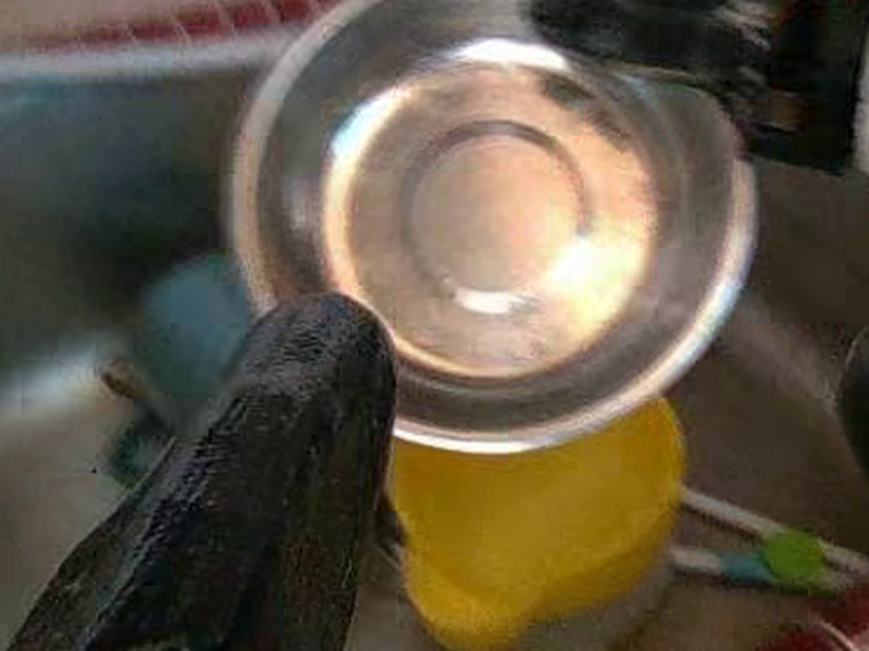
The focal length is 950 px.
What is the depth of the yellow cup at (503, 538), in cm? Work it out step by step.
Physical size ≈ 9.1 cm
Opposite edges: (404, 554), (674, 512)
Size in the image = √((674 − 404)² + (554 − 512)²) = 273 px
Distance = focal length × physical size / size in the image = 950 × 9.1 / 273 = 31.7 cm
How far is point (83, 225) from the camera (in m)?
0.376
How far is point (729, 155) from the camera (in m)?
0.251
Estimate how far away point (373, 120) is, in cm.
28.7
